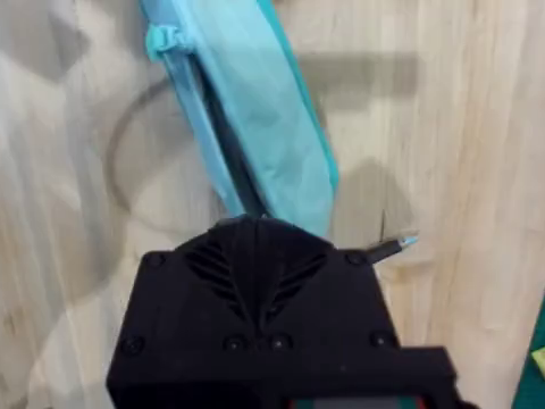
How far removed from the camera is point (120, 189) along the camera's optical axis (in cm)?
33.4

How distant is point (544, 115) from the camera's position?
1.067 ft

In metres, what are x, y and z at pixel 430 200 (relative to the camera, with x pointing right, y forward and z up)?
(0.129, 0.345, 0.003)

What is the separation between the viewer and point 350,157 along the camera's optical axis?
33.1cm

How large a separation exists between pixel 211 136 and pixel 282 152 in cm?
4.7

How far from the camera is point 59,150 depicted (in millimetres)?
321

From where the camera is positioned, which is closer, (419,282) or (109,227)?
(109,227)

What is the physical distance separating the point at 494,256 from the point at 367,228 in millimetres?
113

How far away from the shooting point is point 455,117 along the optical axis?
324 mm

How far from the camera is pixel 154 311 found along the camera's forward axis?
12.4 centimetres

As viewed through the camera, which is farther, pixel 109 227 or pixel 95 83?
pixel 109 227

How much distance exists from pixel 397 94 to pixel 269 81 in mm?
124

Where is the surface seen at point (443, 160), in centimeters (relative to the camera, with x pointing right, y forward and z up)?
(13.4, 33.5, 3.5)

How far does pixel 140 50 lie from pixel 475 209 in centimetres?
29.2

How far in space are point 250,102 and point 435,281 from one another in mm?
242

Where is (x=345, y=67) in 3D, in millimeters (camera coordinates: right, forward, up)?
(54, 308, 101)

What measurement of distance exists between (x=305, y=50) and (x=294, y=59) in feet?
0.05

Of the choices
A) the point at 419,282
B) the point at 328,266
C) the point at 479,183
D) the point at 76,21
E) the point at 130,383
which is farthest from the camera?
the point at 419,282

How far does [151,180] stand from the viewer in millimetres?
332

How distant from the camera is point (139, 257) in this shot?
35.5cm

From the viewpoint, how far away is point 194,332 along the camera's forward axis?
116 mm

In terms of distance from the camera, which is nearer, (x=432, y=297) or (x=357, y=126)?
(x=357, y=126)

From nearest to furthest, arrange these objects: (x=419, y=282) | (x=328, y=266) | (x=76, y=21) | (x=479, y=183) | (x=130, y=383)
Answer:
(x=130, y=383), (x=328, y=266), (x=76, y=21), (x=479, y=183), (x=419, y=282)
